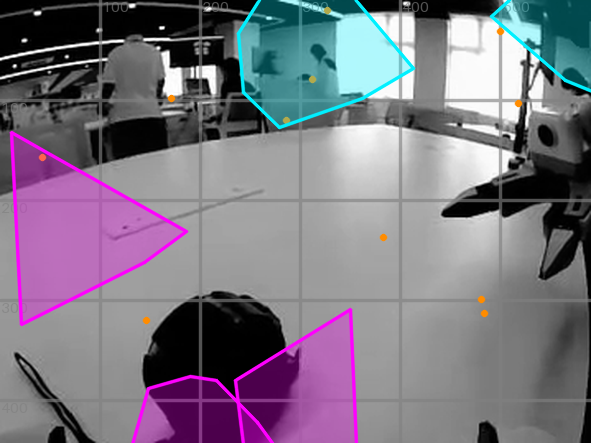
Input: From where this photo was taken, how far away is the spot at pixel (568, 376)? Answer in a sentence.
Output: The distance from the camera to the spot at pixel (568, 376) comes out to 0.216 metres.
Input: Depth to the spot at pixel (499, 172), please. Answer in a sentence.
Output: The range from the camera to the spot at pixel (499, 172) is 0.996 metres.
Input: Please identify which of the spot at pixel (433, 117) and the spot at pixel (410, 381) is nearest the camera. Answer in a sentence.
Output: The spot at pixel (433, 117) and the spot at pixel (410, 381) differ in depth, and the closer of them is the spot at pixel (410, 381).
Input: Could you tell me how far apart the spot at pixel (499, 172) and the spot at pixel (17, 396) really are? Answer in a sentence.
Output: The actual distance between the spot at pixel (499, 172) and the spot at pixel (17, 396) is close to 1.240 metres.
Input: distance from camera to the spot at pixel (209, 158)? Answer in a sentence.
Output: From the look of it, the spot at pixel (209, 158) is 0.929 metres from the camera.
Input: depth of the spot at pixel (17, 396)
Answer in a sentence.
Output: The image puts the spot at pixel (17, 396) at a depth of 0.184 metres.
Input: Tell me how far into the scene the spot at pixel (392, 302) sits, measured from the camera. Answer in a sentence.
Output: The spot at pixel (392, 302) is at a depth of 0.331 metres.
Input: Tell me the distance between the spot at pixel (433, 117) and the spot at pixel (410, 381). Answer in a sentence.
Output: distance from the spot at pixel (433, 117) to the spot at pixel (410, 381) is roughly 5.323 metres
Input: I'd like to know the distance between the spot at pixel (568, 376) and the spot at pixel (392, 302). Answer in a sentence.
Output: The spot at pixel (568, 376) and the spot at pixel (392, 302) are 0.194 metres apart.
